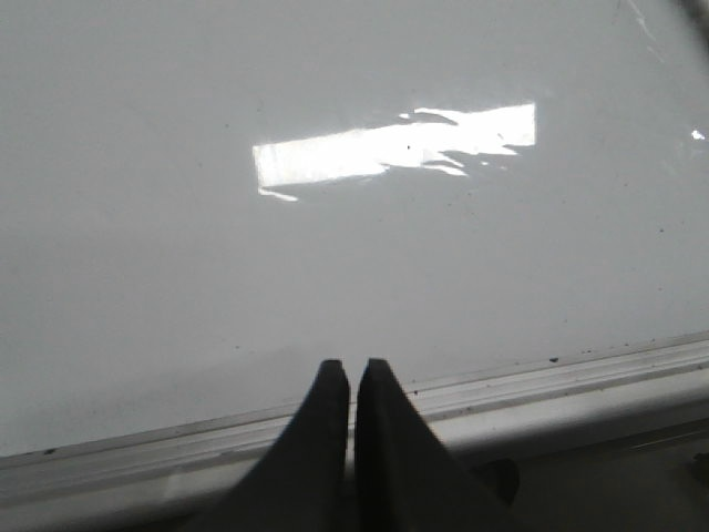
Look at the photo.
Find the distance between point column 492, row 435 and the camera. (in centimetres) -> Estimated at 14.4 centimetres.
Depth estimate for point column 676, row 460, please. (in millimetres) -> 152 millimetres, roughly.
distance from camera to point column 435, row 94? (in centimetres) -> The camera is 18.3 centimetres from point column 435, row 94.
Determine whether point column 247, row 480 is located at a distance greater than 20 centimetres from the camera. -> No
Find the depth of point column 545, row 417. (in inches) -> Point column 545, row 417 sits about 5.9 inches away.
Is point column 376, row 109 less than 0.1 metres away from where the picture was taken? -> No
